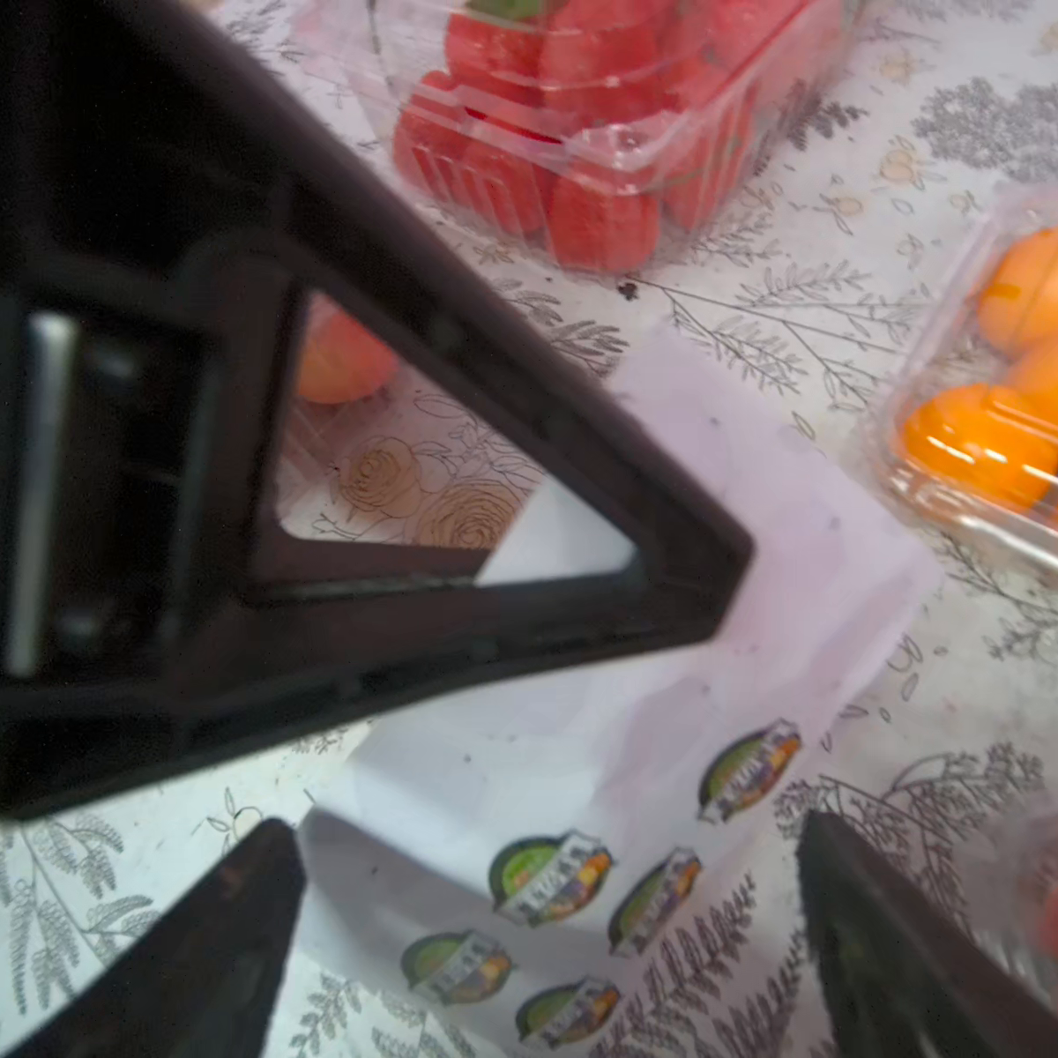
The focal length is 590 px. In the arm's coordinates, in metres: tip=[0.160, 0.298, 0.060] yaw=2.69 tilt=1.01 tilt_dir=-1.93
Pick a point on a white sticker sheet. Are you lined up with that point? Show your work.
White sticker sheet: at (627, 733)
Where the gripper would land if lowered straight down: (549, 856)
Offset right in the image ≈ 0.014 m
Offset up in the image ≈ 0.012 m
Image right, in the arm's axes = (cos(yaw), sin(yaw)) = (cos(2.69), sin(2.69)) = (-0.900, 0.436)
Image up, in the arm's axes = (-sin(yaw), cos(yaw)) = (-0.436, -0.900)
Move = offset right * image right + offset up * image up = 0.014 * (-0.900, 0.436) + 0.012 * (-0.436, -0.900) = (-0.018, -0.005) m
Target = tip + move = (0.160, 0.298) + (-0.018, -0.005) = (0.142, 0.293) m
Distance to move = sqrt((-0.018)^2 + (-0.005)^2) = 0.019 m
Lined up (within 0.02 m)? 0.019 < 0.02, so yes
